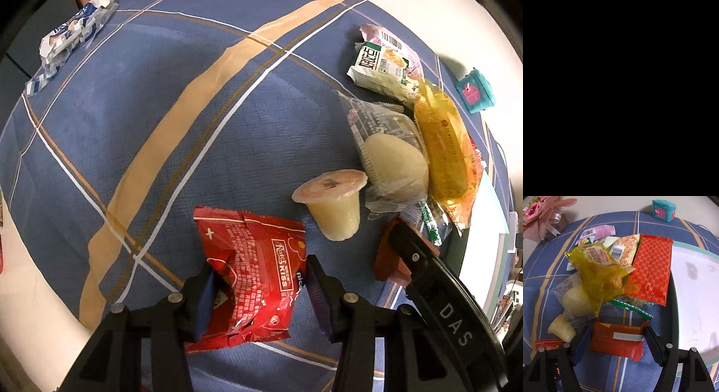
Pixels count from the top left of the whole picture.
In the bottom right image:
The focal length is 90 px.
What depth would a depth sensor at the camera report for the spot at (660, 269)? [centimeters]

11.8 centimetres

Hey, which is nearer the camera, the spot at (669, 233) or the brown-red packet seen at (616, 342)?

The brown-red packet seen at (616, 342)

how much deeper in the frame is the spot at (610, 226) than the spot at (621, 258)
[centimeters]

7.5 centimetres

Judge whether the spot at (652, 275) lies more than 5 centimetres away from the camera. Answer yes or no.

Yes

